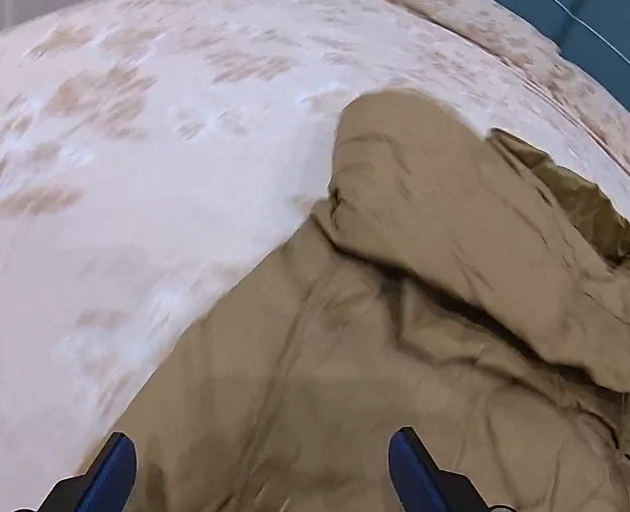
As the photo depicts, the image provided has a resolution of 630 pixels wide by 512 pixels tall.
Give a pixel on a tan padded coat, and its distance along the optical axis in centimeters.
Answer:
(362, 418), 15.9 centimeters

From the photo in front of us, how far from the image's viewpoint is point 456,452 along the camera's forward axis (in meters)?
0.16

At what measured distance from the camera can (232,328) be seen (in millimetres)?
173

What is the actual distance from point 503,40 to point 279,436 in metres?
1.30

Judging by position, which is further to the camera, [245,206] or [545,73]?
[545,73]

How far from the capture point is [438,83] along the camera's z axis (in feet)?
1.94

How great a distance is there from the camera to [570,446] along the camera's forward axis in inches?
7.24

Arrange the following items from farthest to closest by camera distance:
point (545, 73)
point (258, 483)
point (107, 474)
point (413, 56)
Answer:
point (545, 73), point (413, 56), point (258, 483), point (107, 474)

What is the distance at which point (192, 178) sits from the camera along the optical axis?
0.26 meters

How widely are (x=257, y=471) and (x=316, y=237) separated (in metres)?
0.13

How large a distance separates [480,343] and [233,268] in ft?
0.46

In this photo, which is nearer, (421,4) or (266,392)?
(266,392)

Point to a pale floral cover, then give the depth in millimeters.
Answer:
(1, 221), 182 millimeters

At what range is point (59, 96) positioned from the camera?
10.66 inches

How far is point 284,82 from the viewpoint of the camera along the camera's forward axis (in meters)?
0.39

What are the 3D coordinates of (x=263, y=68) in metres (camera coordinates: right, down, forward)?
(-0.049, -0.203, 0.401)

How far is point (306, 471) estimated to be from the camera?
138 millimetres

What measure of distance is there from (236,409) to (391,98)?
0.846 feet

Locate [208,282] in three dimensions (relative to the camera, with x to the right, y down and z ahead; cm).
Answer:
(-5.5, 1.3, 20.7)
